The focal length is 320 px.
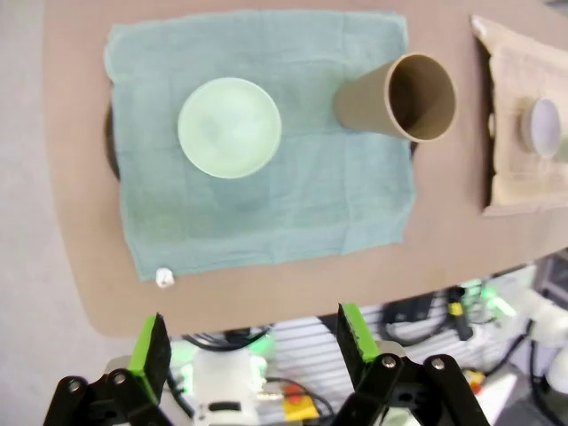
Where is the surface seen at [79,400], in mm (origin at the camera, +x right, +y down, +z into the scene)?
(-61, 56, 74)

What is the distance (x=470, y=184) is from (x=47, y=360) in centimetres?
204.3

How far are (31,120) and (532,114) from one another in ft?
5.437

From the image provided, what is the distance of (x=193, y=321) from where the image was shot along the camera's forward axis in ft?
1.546

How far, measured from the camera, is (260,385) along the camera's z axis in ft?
1.936

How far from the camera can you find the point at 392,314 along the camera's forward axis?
69.3 cm

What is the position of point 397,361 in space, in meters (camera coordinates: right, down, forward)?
(0.040, 0.048, 0.096)

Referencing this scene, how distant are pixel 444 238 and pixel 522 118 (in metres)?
0.276

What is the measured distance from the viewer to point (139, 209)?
1.294 feet

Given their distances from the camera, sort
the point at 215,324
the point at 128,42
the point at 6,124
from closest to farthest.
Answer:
1. the point at 128,42
2. the point at 215,324
3. the point at 6,124

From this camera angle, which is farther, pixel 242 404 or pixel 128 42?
pixel 242 404

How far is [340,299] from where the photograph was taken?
0.502 m

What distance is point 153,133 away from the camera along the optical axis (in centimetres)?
38.3

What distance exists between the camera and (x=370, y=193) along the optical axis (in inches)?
17.69

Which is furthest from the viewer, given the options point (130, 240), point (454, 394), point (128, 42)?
point (130, 240)

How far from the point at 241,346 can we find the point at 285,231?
0.296 metres

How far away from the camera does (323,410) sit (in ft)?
2.407

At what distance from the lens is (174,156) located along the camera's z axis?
395 millimetres

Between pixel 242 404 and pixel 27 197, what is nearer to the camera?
pixel 242 404

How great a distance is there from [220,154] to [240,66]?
125 mm

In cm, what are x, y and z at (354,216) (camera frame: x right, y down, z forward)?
(11.1, -0.3, 45.2)

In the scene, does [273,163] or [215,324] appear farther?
[215,324]

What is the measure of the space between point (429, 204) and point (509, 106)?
24.8 centimetres
